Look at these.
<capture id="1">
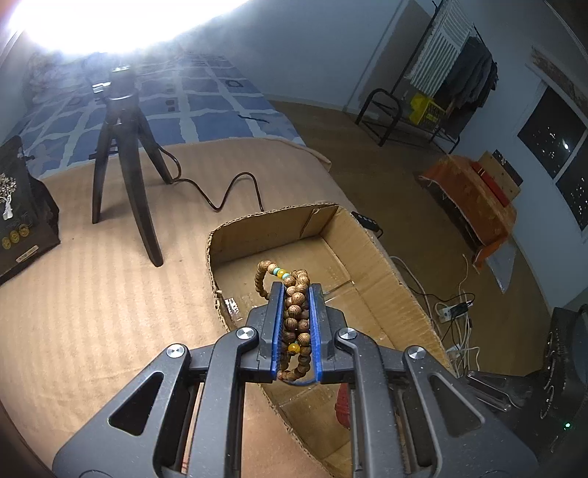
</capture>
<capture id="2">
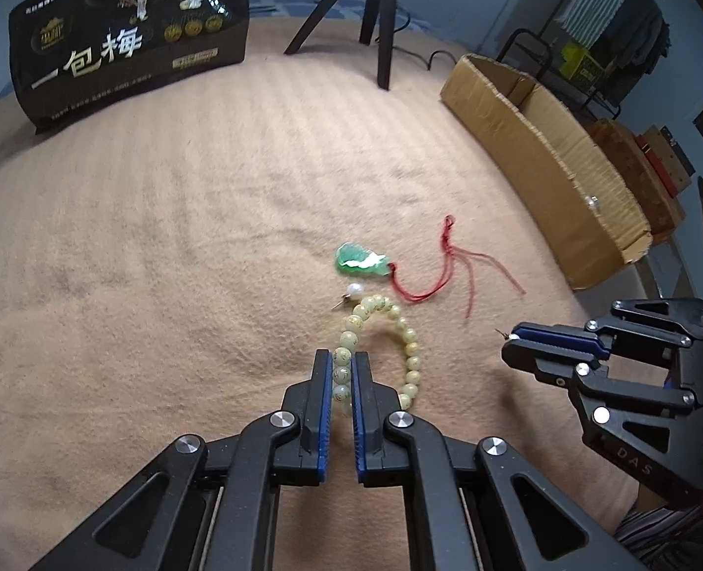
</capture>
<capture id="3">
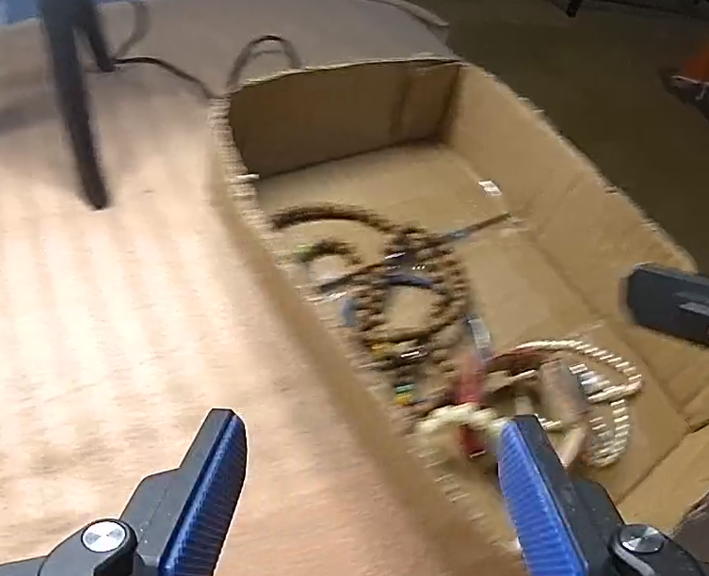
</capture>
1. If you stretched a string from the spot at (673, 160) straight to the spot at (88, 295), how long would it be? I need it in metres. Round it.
1.27 m
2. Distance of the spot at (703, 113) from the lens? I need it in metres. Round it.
1.37 m
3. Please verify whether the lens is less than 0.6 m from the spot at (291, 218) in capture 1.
yes
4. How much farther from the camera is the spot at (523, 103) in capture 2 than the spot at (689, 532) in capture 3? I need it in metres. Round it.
0.09 m
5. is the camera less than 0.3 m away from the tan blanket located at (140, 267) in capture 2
yes
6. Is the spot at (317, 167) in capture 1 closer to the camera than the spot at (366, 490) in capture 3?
no
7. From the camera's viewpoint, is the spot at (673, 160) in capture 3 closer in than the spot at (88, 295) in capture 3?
no
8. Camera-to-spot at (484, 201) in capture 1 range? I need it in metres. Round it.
1.03 m
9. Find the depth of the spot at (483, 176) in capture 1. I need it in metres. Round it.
1.22 m
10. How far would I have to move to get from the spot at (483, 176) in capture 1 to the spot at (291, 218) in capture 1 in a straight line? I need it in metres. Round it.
1.75 m
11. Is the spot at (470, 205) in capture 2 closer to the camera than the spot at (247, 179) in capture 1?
yes
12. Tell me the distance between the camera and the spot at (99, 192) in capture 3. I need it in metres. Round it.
0.29 m
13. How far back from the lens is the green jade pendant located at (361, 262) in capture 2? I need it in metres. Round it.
0.17 m
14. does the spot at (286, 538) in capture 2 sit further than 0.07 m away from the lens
yes
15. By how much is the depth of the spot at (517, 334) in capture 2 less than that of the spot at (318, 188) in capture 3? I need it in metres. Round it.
0.16 m
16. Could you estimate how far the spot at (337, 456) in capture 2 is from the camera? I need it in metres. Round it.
0.13 m
